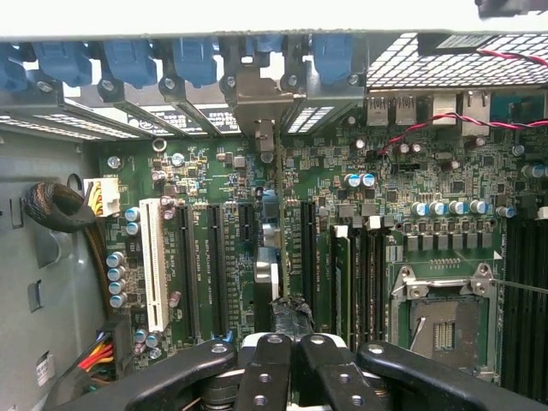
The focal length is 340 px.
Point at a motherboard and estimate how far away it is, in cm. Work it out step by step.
Location: (387, 240)
Endpoints: (107, 235), (504, 250)
Size in pixels = sqrt((504 - 107)^2 + (250 - 235)^2) = 397 px
True size: about 27.3 cm
Distance = focal length * true size / size in pixels = 340 * 27.3 / 397 = 23.4 cm
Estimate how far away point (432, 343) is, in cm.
23.7
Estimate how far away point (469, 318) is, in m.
0.24
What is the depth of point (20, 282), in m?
0.16
